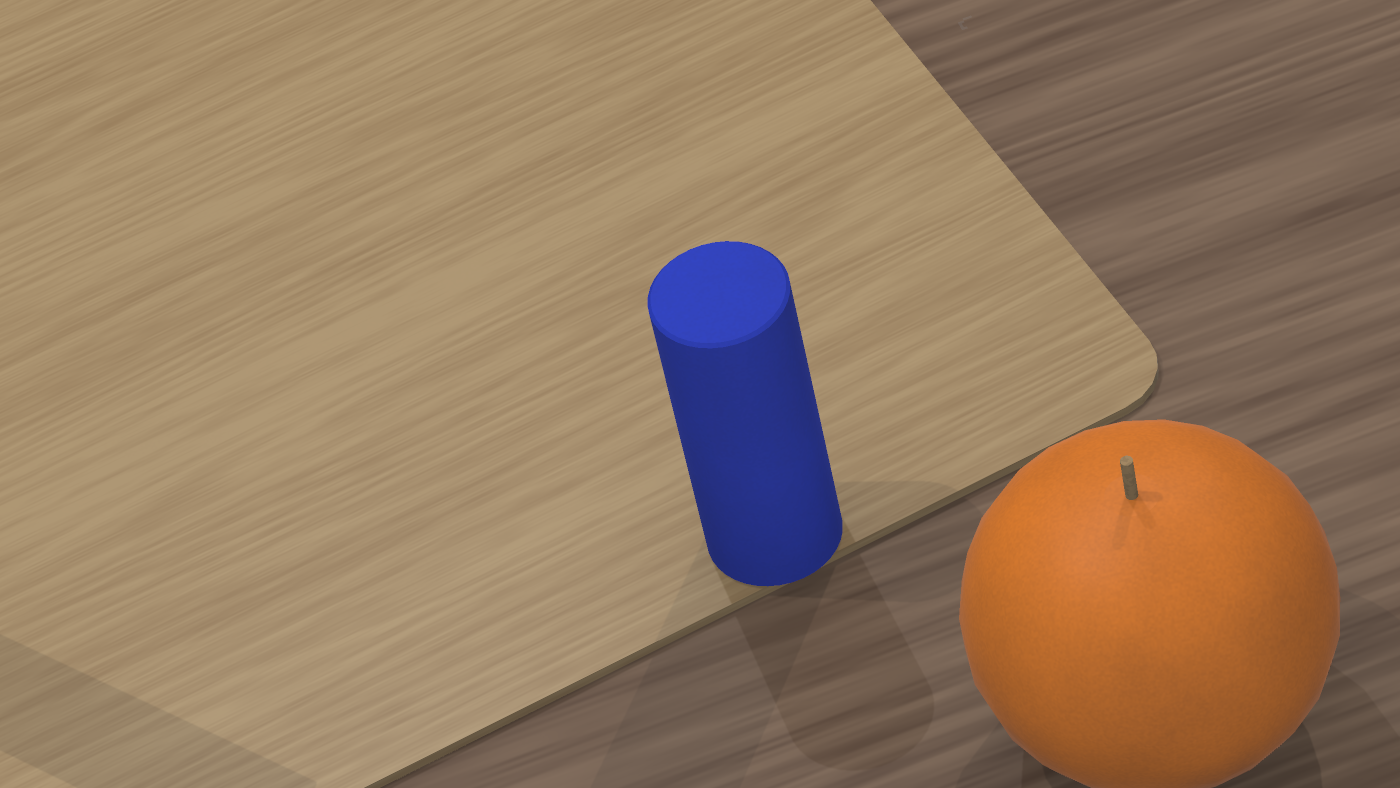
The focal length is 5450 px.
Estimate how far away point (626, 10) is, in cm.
125.5
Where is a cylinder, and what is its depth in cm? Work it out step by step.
Pixel: (746, 412)
Opposite edges: (678, 428), (815, 398)
Span in the image = sqrt((815 - 678)**2 + (428 - 398)**2) = 140 px
True span ~ 2.8 cm
Distance = focal length * true span / span in the image = 5450 * 2.8 / 140 = 109.0 cm
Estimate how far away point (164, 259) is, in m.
1.23
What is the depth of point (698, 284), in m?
1.09
